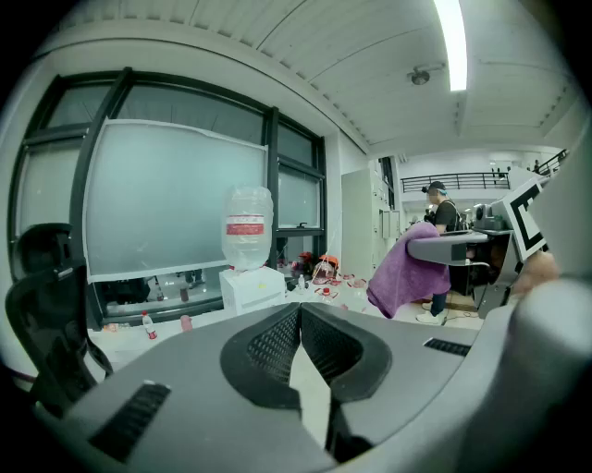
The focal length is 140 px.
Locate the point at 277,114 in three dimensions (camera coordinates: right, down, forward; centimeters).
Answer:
(-23.9, -143.9, 132.6)

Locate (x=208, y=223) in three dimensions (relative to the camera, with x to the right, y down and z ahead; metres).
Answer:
(-0.752, -0.109, 1.064)

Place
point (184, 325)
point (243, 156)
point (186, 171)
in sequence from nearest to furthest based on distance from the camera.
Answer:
point (184, 325), point (186, 171), point (243, 156)

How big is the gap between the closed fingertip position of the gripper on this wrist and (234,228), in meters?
0.626

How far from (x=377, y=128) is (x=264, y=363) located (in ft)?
10.151

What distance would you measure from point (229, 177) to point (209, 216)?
1.316 ft

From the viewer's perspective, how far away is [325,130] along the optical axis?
1.810 metres

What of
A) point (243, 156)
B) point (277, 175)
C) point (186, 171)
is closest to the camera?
point (186, 171)

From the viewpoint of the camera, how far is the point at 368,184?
1.532 m

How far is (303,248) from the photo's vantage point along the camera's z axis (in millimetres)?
2261

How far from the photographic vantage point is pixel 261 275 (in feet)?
2.314

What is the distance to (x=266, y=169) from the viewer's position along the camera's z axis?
4.533 ft

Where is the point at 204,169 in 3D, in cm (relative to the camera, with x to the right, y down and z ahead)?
(-78.5, -56.6, 99.3)

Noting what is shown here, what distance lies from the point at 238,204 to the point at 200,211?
2.125 ft

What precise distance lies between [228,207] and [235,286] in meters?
0.380

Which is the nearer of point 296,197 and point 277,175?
point 277,175

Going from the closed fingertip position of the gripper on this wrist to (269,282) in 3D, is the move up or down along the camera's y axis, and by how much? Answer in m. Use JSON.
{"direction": "down", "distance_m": 0.191}

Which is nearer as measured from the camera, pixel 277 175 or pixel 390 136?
pixel 277 175

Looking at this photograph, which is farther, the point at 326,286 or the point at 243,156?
the point at 326,286

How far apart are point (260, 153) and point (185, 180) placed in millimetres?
800

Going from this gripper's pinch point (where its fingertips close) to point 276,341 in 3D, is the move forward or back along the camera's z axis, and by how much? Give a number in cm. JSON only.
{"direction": "back", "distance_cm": 3.6}

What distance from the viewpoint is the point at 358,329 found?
0.064m

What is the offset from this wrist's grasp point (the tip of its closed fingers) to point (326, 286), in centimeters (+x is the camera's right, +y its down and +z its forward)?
(34.1, 56.9, 151.2)

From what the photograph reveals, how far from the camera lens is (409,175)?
5.767m

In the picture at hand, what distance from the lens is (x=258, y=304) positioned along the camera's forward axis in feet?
2.289

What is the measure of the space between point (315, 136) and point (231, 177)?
156.1 cm

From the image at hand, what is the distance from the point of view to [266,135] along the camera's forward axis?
137.9cm
